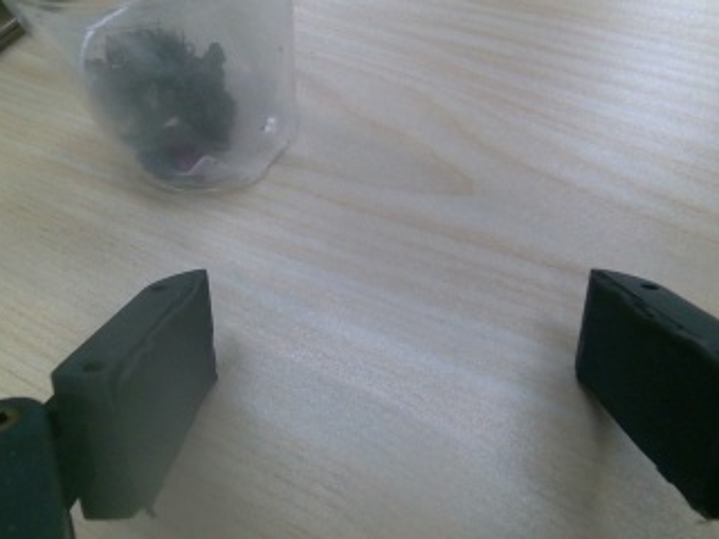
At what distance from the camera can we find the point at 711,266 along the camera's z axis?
0.120 metres

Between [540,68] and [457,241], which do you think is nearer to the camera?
[457,241]

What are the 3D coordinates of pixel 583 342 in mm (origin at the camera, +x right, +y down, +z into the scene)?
(42, 14, 92)

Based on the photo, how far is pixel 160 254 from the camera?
0.121m

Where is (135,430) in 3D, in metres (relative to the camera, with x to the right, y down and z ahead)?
(-0.029, 0.021, 0.063)

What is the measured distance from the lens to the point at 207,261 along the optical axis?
12.0 centimetres

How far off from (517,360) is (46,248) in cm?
11.7

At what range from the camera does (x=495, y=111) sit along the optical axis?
0.145m

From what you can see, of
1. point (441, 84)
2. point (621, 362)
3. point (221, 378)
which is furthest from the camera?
point (441, 84)

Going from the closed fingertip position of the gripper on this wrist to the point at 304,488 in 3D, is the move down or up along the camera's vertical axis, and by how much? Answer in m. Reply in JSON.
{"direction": "down", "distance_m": 0.037}

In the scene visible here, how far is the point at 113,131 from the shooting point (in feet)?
0.392

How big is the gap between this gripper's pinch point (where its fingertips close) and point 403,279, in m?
0.007

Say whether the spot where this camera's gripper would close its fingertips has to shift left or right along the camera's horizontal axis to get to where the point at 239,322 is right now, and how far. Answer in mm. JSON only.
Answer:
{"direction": "left", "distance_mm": 35}

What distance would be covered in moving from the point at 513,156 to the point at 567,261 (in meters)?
0.035

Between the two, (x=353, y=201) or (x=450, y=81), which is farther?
(x=450, y=81)

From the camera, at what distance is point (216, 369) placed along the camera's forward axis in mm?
106

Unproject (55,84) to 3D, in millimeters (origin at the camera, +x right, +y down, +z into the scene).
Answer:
(-95, -58, 149)

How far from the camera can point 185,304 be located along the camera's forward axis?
0.255ft

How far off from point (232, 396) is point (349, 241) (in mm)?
46

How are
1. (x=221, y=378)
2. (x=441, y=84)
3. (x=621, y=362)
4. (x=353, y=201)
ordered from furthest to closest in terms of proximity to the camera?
(x=441, y=84) → (x=353, y=201) → (x=221, y=378) → (x=621, y=362)

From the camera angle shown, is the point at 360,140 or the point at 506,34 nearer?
the point at 360,140

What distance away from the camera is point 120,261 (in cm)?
12.0

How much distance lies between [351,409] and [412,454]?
0.050ft

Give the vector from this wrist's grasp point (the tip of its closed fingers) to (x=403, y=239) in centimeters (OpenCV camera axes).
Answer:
(0.3, -1.4, 1.1)

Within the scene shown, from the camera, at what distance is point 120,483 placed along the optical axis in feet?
0.204

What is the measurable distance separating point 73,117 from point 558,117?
14.3 cm

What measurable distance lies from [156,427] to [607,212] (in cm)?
11.7
